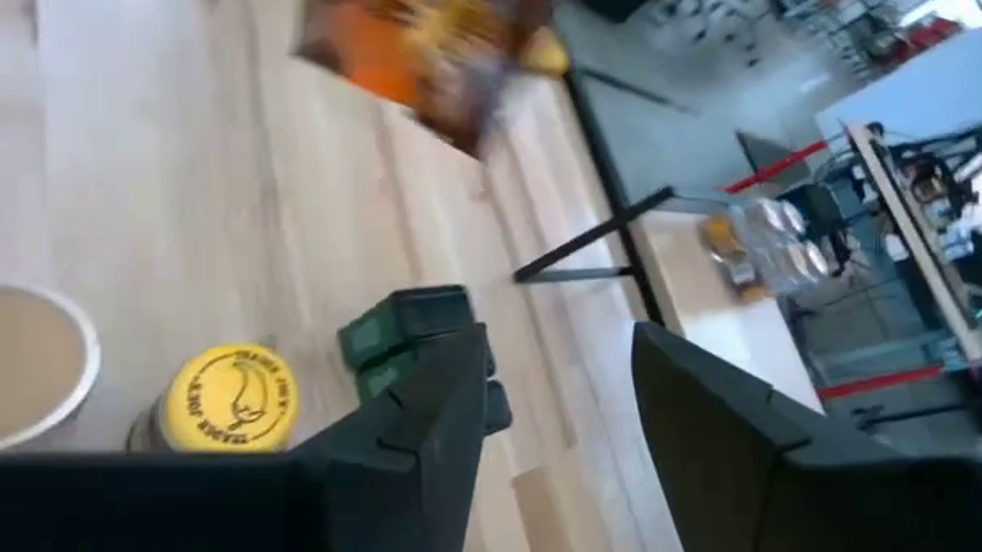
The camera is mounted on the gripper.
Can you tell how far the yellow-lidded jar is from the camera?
20.5 cm
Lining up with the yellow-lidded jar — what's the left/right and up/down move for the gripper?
left by 12.2 cm, down by 6.8 cm
